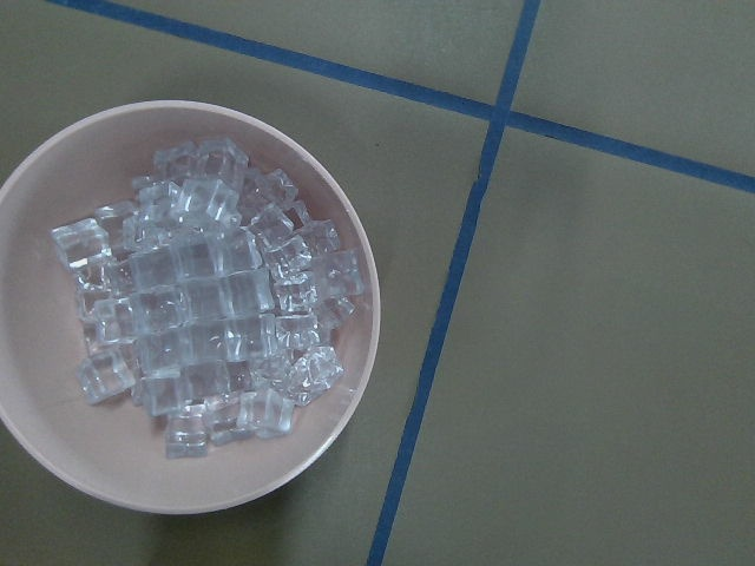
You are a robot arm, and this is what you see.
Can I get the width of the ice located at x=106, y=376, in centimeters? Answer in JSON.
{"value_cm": 2.7}

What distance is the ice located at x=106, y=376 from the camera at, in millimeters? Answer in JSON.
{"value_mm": 317}

